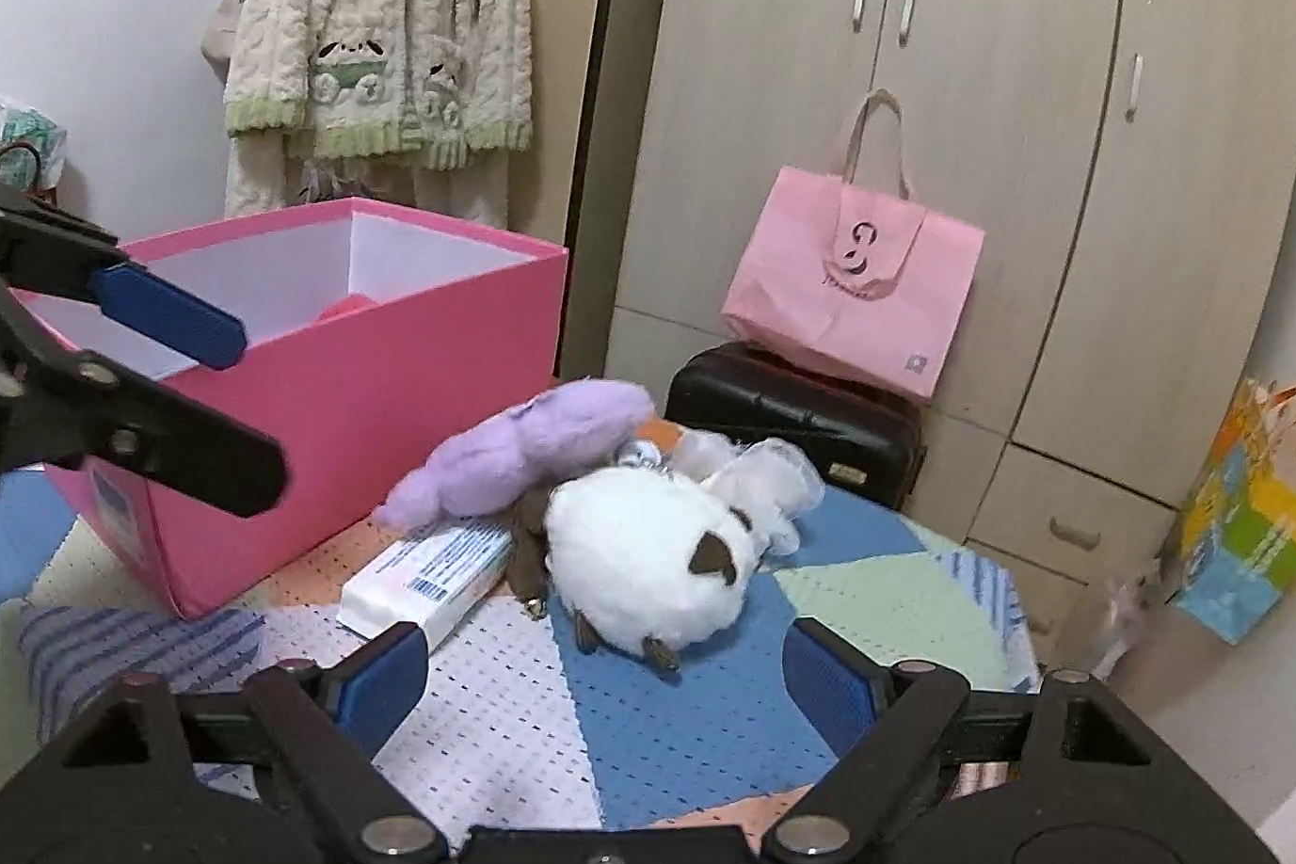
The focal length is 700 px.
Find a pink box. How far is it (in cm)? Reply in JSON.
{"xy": [397, 326], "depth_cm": 30.4}
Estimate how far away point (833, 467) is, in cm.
87.6
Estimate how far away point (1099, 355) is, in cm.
83.9
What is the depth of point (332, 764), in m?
0.068
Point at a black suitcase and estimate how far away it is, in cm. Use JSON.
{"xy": [862, 437], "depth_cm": 86.2}
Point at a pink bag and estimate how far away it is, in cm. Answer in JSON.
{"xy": [852, 283], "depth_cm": 87.5}
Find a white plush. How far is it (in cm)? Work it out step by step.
Position in the image: (622, 530)
Endpoints: (559, 593), (738, 518)
Span in the image = √((738 − 559)² + (593 − 518)²) = 194 px
Real span ≈ 7.7 cm
Depth = focal length × real span ÷ span in the image = 700 × 7.7 ÷ 194 = 27.8 cm
